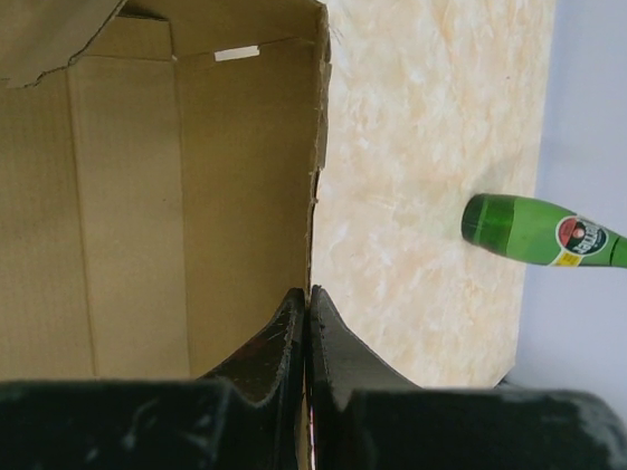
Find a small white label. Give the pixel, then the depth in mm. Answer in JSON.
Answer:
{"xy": [236, 53], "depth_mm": 178}

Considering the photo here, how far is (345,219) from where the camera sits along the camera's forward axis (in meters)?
0.357

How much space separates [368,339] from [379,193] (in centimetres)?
14.2

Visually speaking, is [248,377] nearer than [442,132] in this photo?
Yes

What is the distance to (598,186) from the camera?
0.568 meters

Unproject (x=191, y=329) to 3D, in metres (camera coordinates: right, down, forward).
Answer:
(-0.067, 0.052, 0.242)

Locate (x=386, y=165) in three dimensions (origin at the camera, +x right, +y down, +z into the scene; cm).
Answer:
(6.2, -5.9, 37.6)

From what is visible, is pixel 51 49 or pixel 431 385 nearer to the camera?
pixel 51 49

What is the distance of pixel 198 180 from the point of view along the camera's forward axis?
215 millimetres

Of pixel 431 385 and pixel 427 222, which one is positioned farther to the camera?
pixel 431 385

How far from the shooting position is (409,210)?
16.37 inches

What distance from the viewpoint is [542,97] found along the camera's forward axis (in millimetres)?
566

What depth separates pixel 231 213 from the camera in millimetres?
202

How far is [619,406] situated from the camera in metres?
0.636

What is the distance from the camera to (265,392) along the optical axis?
6.8cm

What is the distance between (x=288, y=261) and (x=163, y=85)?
0.105 m

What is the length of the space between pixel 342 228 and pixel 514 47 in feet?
1.026

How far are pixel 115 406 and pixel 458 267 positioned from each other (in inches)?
20.28
